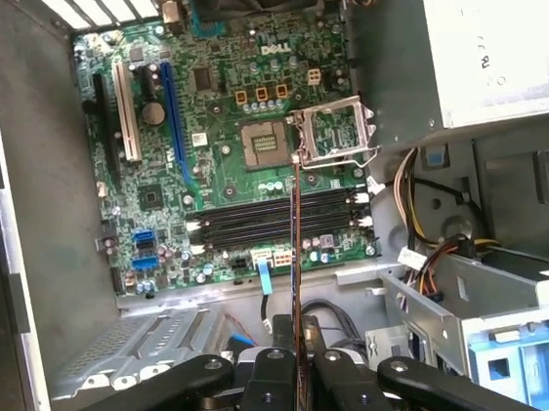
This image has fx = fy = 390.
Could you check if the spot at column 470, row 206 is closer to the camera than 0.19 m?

No

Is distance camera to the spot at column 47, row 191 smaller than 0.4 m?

Yes

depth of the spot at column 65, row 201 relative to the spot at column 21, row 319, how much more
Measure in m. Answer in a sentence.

The depth gap between the spot at column 21, row 319 and the farther spot at column 65, row 201 is 0.100 m.

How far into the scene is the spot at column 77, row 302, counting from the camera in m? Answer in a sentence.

The depth of the spot at column 77, row 302 is 0.291 m.

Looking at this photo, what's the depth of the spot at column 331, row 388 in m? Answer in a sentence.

Looking through the camera, the spot at column 331, row 388 is about 0.096 m away.

